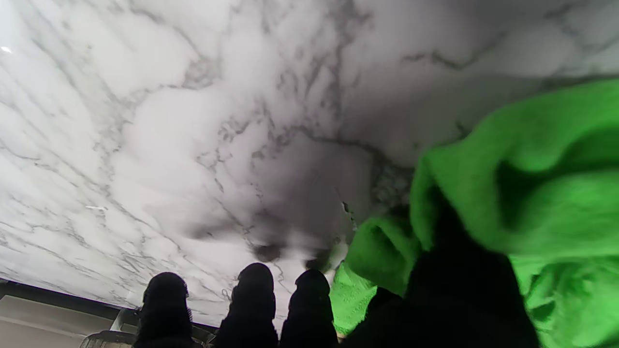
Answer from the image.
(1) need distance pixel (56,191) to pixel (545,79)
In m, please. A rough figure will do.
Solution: That's roughly 0.22 meters.
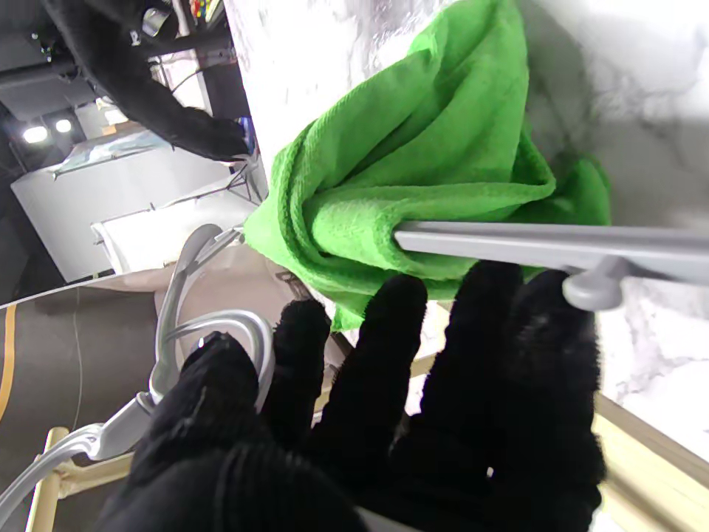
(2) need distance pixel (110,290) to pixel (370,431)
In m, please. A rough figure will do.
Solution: That's roughly 0.90 meters.
